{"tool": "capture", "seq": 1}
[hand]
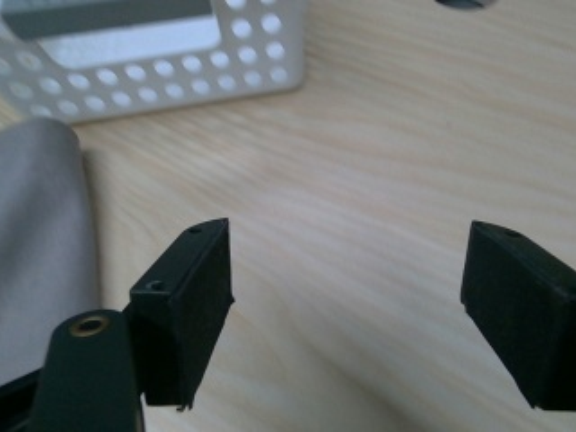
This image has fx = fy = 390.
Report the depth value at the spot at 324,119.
approximately 21.1 cm
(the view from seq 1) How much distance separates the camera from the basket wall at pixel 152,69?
approximately 20.0 cm
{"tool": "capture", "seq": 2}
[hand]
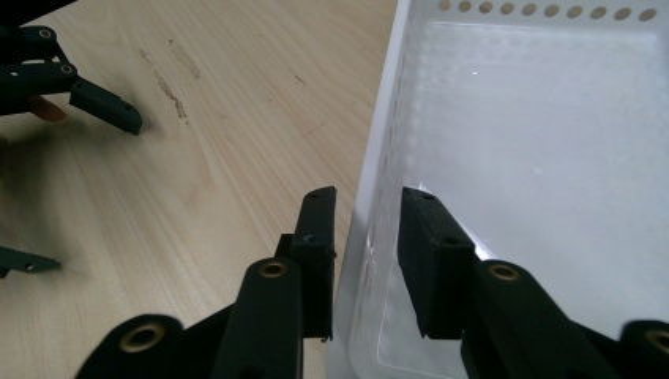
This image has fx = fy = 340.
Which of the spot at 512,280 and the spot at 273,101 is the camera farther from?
the spot at 273,101
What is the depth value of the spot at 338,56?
approximately 25.2 cm
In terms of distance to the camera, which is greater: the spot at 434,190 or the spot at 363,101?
the spot at 363,101
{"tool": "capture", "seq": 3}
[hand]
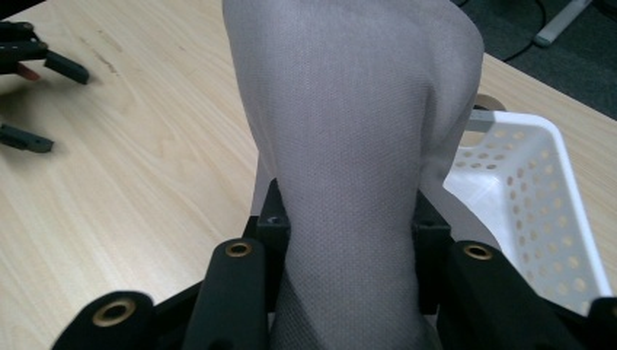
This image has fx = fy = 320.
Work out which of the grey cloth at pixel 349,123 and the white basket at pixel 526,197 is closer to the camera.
the grey cloth
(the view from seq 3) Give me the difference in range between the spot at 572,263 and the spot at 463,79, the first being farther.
approximately 10.2 cm
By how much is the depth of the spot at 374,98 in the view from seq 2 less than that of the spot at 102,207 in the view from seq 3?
6.9 cm
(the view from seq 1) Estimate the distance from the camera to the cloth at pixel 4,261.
approximately 15.8 cm
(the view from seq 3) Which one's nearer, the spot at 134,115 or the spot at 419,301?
the spot at 419,301
